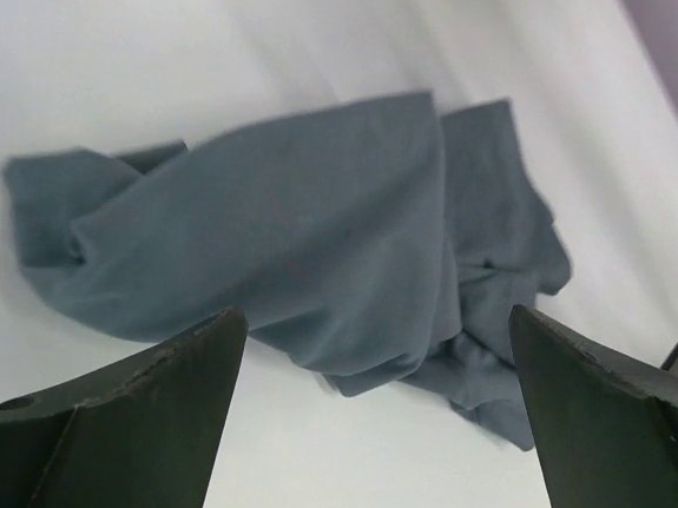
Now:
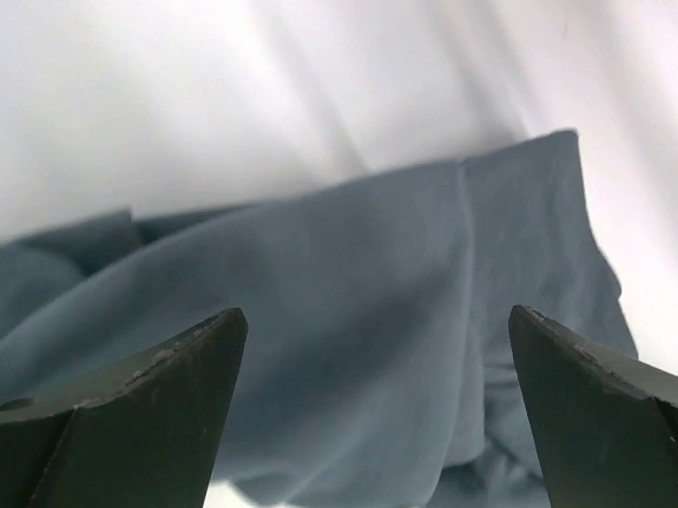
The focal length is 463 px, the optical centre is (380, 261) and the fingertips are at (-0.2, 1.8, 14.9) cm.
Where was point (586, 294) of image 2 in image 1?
[528, 218]
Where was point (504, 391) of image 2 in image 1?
[473, 287]
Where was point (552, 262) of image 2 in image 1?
[500, 194]
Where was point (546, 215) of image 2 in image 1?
[493, 159]
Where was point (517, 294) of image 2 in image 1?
[477, 214]
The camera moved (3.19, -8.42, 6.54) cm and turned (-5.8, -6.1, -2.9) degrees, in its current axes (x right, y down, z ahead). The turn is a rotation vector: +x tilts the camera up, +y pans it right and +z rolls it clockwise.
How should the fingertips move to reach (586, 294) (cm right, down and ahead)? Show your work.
Same point in image 1: (528, 218)
Lens distortion: small
With the camera's turn undone = (528, 218) rotated by (5.8, 6.1, 2.9) degrees = (590, 177)
Disparity in y = 177 − 294 = -117 px
Pixels from centre = 177 − 261 = -84 px
Depth = (focal length × move down − pixels from centre × move ahead) / disparity = (463 × (-8.42) − (-84) × 6.54) / (-117) = (-3898.46 − (-549.36)) / (-117) = -3349.1 / (-117) = 28.6 cm
Right of the camera = (x − centre x) × depth / focal length = (586 − 380) × 28.6 / 463 = 12.7 cm
Down from the camera = (y − centre y) × depth / focal length = (294 − 261) × 28.6 / 463 = 2.0 cm
Offset = (right, down, depth) − fingertips = (12.7, 2.0, 28.6) − (-0.2, 1.8, 14.9) = (12.9, 0.2, 13.7) cm
Between the fingers? no
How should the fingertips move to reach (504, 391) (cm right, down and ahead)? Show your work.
Same point in image 1: (473, 287)
Lens distortion: small
With the camera's turn undone = (473, 287) rotated by (5.8, 6.1, 2.9) degrees = (525, 246)
Disparity in y = 246 − 391 = -145 px
Pixels from centre = 246 − 261 = -15 px
Depth = (focal length × move down − pixels from centre × move ahead) / disparity = (463 × (-8.42) − (-15) × 6.54) / (-145) = (-3898.46 − (-98.1)) / (-145) = -3800.36 / (-145) = 26.2 cm
Right of the camera = (x − centre x) × depth / focal length = (504 − 380) × 26.2 / 463 = 7.0 cm
Down from the camera = (y − centre y) × depth / focal length = (391 − 261) × 26.2 / 463 = 7.4 cm
Offset = (right, down, depth) − fingertips = (7.0, 7.4, 26.2) − (-0.2, 1.8, 14.9) = (7.2, 5.6, 11.3) cm
Between the fingers? no
